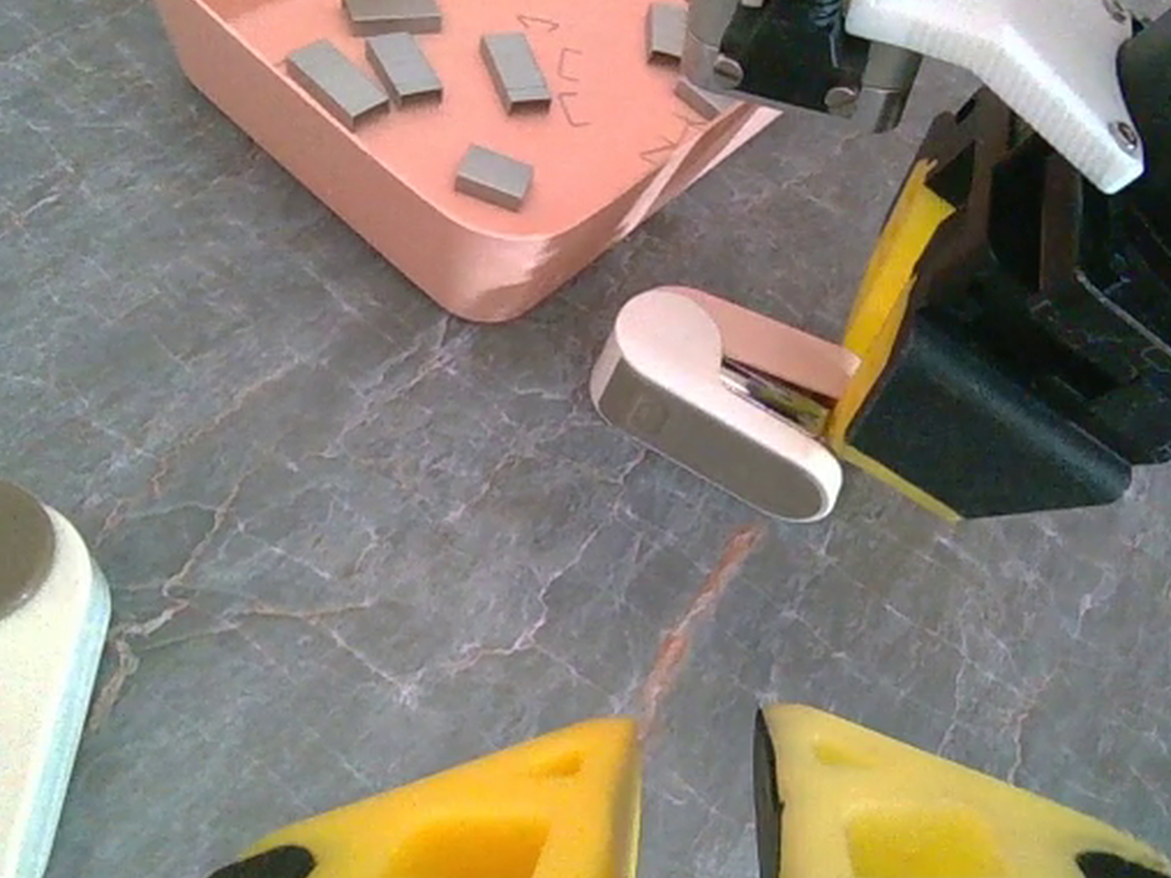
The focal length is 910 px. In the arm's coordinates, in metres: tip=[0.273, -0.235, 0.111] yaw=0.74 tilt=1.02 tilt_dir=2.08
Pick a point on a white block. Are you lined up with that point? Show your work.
White block: pixel (17, 722)
Where the gripper would land if lowered vertically: (527, 848)
Error right in the image ≈ -0.086 m
Error up in the image ≈ 0.013 m
Image right, in the arm's axes = (cos(yaw), sin(yaw)) = (cos(0.74), sin(0.74)) = (0.738, 0.674)
Image up, in the arm's axes = (-sin(yaw), cos(yaw)) = (-0.674, 0.738)
Move = error right × image right + error up × image up = -0.086 × (0.738, 0.674) + 0.013 × (-0.674, 0.738) = (-0.072, -0.048) m
Target = tip + move = (0.273, -0.235) + (-0.072, -0.048) = (0.201, -0.283) m
Distance to move = √((-0.072)² + (-0.048)²) = 0.087 m
Lined up (within 0.02 m)? 0.087 ≥ 0.02, so no
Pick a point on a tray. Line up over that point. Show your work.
Tray: pixel (516, 269)
Where the gripper would land if lowered vertically: (527, 848)
Error right in the image ≈ -0.018 m
Error up in the image ≈ 0.114 m
Image right, in the arm's axes = (cos(yaw), sin(yaw)) = (cos(0.74), sin(0.74)) = (0.738, 0.674)
Image up, in the arm's axes = (-sin(yaw), cos(yaw)) = (-0.674, 0.738)
Move = error right × image right + error up × image up = -0.018 × (0.738, 0.674) + 0.114 × (-0.674, 0.738) = (-0.090, 0.072) m
Target = tip + move = (0.273, -0.235) + (-0.090, 0.072) = (0.183, -0.163) m
Distance to move = √((-0.090)² + 0.072²) = 0.115 m
Lined up to begin with (within 0.02 m)? 0.115 ≥ 0.02, so no
